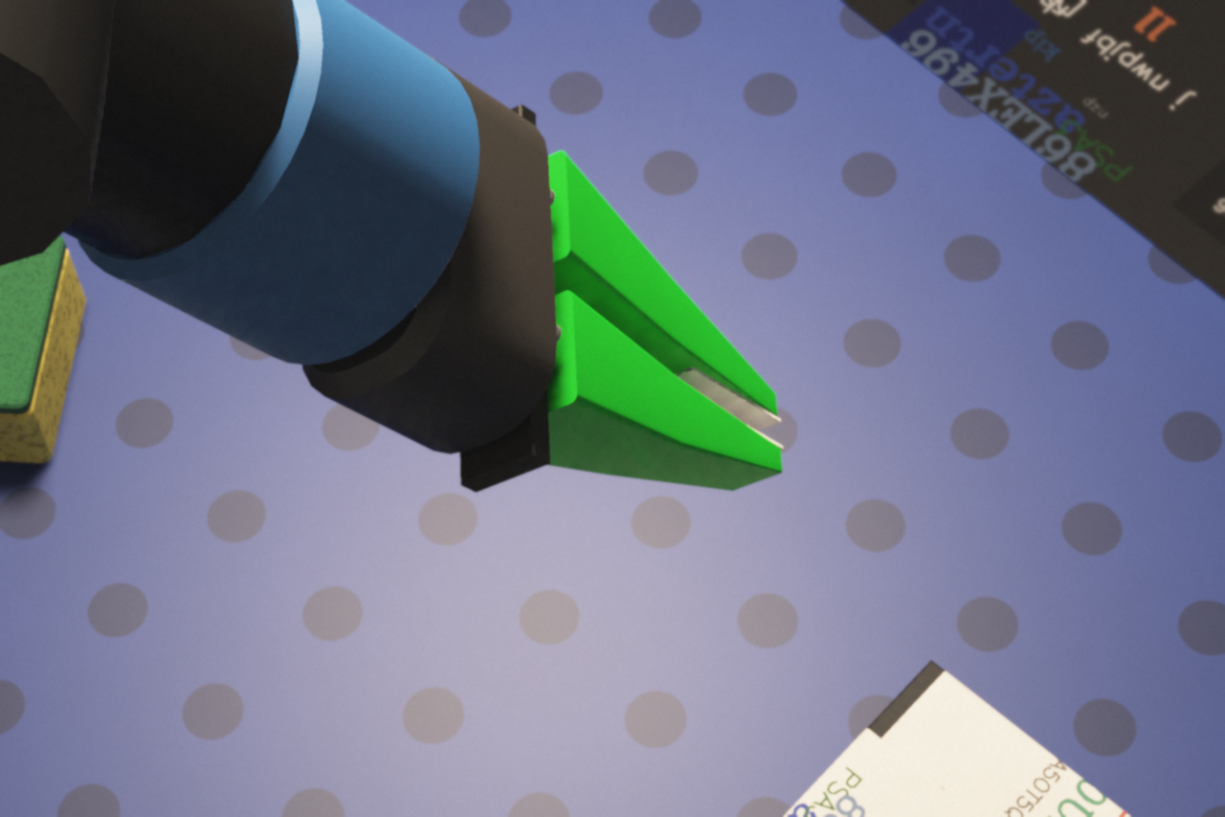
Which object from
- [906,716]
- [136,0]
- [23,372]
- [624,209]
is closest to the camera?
[136,0]

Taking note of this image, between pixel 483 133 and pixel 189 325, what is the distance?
1.381ft

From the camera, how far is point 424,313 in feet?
1.72

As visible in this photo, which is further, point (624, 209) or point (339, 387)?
point (624, 209)

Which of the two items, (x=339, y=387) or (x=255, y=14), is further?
(x=339, y=387)

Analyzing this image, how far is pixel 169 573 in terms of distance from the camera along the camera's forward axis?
0.91 m

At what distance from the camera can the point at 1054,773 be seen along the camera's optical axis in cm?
81.8

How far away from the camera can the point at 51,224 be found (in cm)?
45.6

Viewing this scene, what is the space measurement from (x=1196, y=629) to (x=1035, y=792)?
0.338 ft

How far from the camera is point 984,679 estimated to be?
2.871 feet

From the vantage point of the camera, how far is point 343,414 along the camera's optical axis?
3.068 ft

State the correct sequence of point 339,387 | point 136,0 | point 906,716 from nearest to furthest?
point 136,0
point 339,387
point 906,716

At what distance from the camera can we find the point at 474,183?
0.52m

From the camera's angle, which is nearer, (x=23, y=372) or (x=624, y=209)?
(x=23, y=372)

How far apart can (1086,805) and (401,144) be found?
1.303 feet

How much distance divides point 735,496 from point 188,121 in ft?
1.51

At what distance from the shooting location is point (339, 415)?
3.067 ft

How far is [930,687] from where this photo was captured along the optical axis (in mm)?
834

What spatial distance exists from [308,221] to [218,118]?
0.094 feet

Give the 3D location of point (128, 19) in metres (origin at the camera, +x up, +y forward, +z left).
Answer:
(0.068, 0.461, 0.084)

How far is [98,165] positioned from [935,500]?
1.602 feet

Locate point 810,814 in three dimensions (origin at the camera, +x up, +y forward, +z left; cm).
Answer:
(-12.5, 81.4, -6.1)

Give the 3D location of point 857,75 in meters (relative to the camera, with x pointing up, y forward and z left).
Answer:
(0.127, 1.004, -0.093)
